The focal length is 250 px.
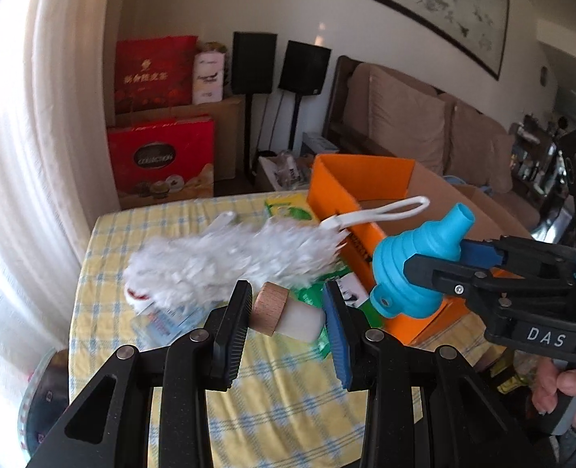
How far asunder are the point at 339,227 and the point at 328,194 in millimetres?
112

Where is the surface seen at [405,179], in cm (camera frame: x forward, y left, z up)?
(47.1, -24.5, 11.1)

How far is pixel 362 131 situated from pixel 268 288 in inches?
42.19

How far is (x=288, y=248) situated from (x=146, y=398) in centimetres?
15.8

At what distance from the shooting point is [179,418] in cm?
4.4

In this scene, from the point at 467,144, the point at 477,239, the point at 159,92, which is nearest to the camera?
the point at 477,239

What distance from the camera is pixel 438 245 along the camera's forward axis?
12.6cm

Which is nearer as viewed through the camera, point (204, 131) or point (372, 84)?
point (204, 131)

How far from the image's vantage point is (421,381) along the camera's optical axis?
6.3cm

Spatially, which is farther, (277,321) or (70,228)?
(70,228)

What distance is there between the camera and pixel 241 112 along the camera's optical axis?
87.6cm

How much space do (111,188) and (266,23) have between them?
35.56 inches

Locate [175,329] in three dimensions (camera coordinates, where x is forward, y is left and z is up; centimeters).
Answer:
(19.4, 9.9, -8.5)

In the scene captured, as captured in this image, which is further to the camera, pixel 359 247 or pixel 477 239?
pixel 477 239

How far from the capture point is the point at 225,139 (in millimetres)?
709

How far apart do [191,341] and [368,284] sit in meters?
0.249

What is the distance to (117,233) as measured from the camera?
1.010 ft

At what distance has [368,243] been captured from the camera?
0.268 m

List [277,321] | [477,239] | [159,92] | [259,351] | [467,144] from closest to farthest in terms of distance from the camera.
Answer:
1. [277,321]
2. [259,351]
3. [477,239]
4. [159,92]
5. [467,144]

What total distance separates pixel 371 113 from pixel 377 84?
0.141 metres

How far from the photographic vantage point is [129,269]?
7.30 inches

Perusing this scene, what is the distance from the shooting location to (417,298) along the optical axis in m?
0.136

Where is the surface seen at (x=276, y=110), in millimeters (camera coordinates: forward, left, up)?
(1028, 52, 552)
